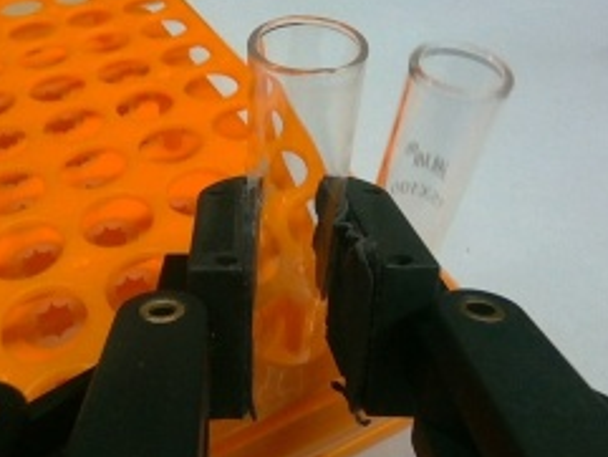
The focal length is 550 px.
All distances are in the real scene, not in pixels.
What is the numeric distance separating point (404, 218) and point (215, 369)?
3.6 cm

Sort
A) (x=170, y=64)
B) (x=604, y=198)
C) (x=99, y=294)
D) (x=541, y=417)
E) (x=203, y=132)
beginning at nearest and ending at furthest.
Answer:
(x=541, y=417), (x=99, y=294), (x=203, y=132), (x=170, y=64), (x=604, y=198)

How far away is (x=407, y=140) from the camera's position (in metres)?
0.095

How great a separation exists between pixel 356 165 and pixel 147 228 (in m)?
0.113

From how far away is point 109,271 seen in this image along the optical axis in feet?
0.398

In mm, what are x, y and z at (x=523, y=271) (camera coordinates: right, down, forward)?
(72, 14, 193)

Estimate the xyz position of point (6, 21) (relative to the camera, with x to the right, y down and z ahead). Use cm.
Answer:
(-11.6, -8.1, 19.9)

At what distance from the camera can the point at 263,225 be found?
0.076 m

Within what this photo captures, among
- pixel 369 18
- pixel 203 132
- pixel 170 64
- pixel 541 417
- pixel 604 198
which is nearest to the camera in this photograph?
pixel 541 417

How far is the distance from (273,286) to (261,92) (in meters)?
0.031

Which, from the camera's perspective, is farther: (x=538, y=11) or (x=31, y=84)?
(x=538, y=11)

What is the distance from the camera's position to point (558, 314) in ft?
0.598

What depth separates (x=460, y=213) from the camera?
0.690ft

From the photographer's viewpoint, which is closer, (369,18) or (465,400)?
(465,400)

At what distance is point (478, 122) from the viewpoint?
0.088 m

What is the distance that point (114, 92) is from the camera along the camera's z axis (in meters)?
0.169

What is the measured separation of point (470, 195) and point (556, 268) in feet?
0.132

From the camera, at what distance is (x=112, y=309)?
11.4cm

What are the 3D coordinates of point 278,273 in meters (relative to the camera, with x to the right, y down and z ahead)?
(-0.004, 0.007, 0.081)

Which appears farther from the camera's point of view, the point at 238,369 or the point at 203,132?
the point at 203,132

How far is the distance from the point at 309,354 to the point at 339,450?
2.8 centimetres

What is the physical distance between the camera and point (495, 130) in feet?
0.812
